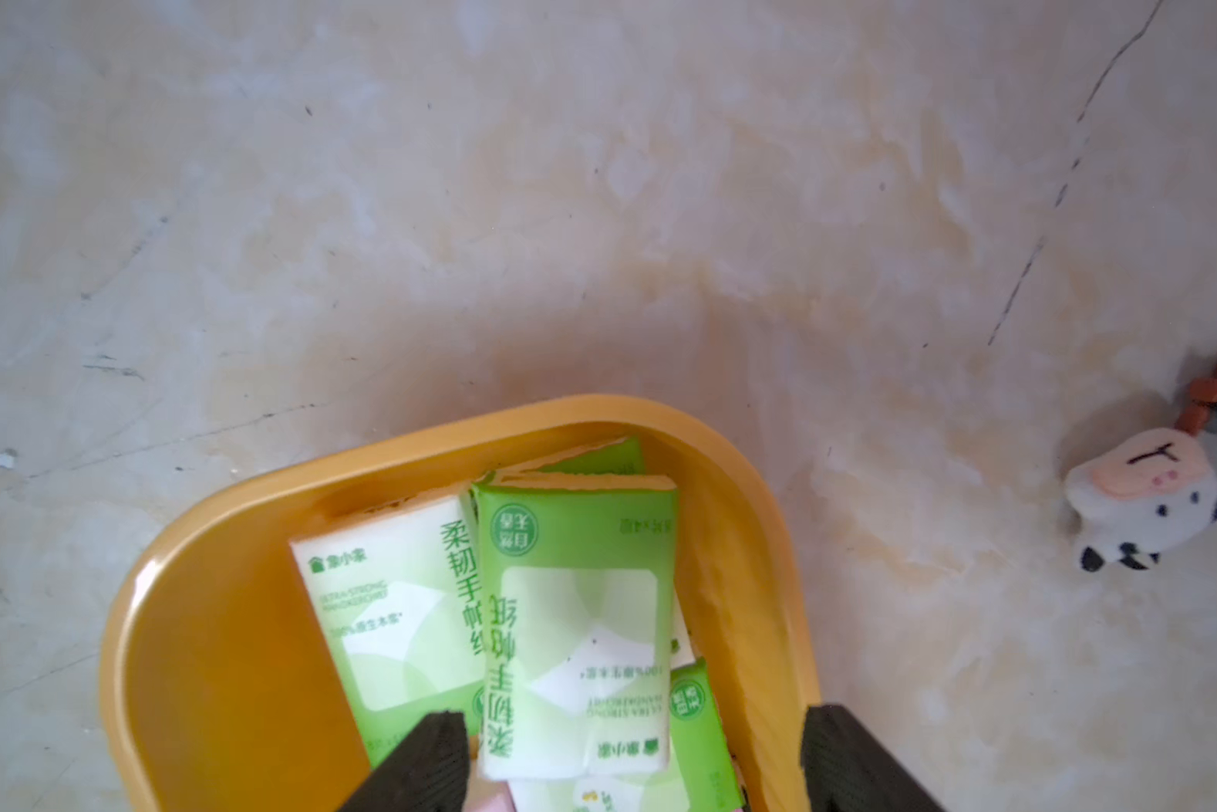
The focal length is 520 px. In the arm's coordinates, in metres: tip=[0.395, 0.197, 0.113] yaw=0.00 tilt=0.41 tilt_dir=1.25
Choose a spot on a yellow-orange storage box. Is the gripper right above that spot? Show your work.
Yellow-orange storage box: pixel (203, 563)
Going straight down, the gripper lands at: (608, 657)
Gap right in the picture ≈ -0.096 m
Gap up in the picture ≈ 0.025 m
Picture right, in the arm's axes = (cos(yaw), sin(yaw)) = (cos(0.00), sin(0.00)) = (1.000, 0.000)
Picture up, in the arm's axes = (-sin(yaw), cos(yaw)) = (0.000, 1.000)
Move = gap right · picture right + gap up · picture up = -0.096 · (1.000, 0.000) + 0.025 · (0.000, 1.000) = (-0.096, 0.025) m
Goal = tip + move = (0.395, 0.197) + (-0.096, 0.025) = (0.299, 0.222) m
Length of the move = √((-0.096)² + 0.025²) = 0.099 m
Lined up (within 0.02 m)? 0.099 ≥ 0.02, so no
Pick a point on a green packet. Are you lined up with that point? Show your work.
Green packet: pixel (577, 624)
Going straight down, the gripper lands at: (608, 657)
Gap right in the picture ≈ -0.007 m
Gap up in the picture ≈ 0.008 m
Picture right, in the arm's axes = (cos(yaw), sin(yaw)) = (cos(0.00), sin(0.00)) = (1.000, 0.000)
Picture up, in the arm's axes = (-sin(yaw), cos(yaw)) = (0.000, 1.000)
Move = gap right · picture right + gap up · picture up = -0.007 · (1.000, 0.000) + 0.008 · (0.000, 1.000) = (-0.007, 0.008) m
Goal = tip + move = (0.395, 0.197) + (-0.007, 0.008) = (0.388, 0.205) m
Length of the move = √((-0.007)² + 0.008²) = 0.011 m
Lined up (within 0.02 m)? 0.011 < 0.02, so yes
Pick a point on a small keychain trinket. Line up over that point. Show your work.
Small keychain trinket: pixel (1181, 473)
Going straight down, the gripper lands at: (608, 657)
Gap right in the picture ≈ 0.211 m
Gap up in the picture ≈ 0.039 m
Picture right, in the arm's axes = (cos(yaw), sin(yaw)) = (cos(0.00), sin(0.00)) = (1.000, 0.000)
Picture up, in the arm's axes = (-sin(yaw), cos(yaw)) = (0.000, 1.000)
Move = gap right · picture right + gap up · picture up = 0.211 · (1.000, 0.000) + 0.039 · (0.000, 1.000) = (0.211, 0.039) m
Goal = tip + move = (0.395, 0.197) + (0.211, 0.039) = (0.606, 0.236) m
Length of the move = √(0.211² + 0.039²) = 0.215 m
Lined up before the move (within 0.02 m)? 0.215 ≥ 0.02, so no
